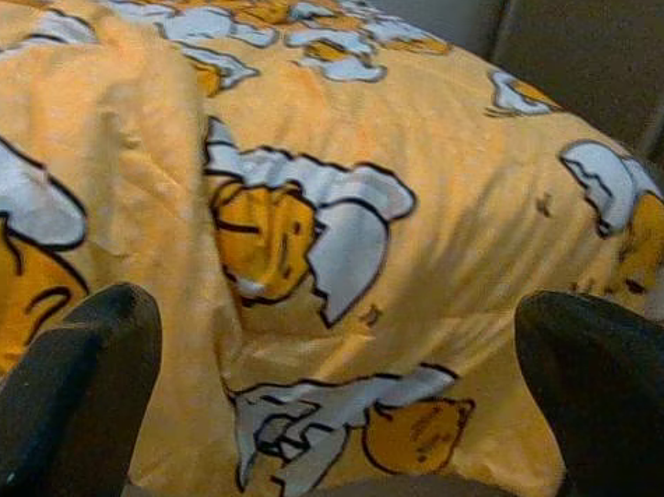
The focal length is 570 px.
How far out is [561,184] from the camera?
1.987ft

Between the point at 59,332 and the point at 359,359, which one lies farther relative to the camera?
the point at 359,359

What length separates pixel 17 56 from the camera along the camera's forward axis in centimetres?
49.4

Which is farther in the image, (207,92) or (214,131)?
(207,92)

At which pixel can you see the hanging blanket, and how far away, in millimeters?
[312,222], 493 millimeters

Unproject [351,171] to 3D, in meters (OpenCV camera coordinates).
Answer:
(0.016, -0.070, 0.529)

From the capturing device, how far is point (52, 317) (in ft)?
1.331

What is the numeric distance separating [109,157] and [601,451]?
42.5cm

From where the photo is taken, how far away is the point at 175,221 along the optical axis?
429 mm

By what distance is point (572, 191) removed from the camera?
60.9 cm

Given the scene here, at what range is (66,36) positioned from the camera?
0.586 m

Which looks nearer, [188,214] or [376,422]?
[188,214]

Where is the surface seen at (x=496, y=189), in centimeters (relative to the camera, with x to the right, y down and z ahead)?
(16.0, -5.7, 57.2)

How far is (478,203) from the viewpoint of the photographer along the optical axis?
0.559 m

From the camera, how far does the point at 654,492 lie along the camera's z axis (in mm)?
72

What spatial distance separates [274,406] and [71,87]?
1.083 ft

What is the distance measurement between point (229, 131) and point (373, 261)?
175mm

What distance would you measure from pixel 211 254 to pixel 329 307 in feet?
0.403
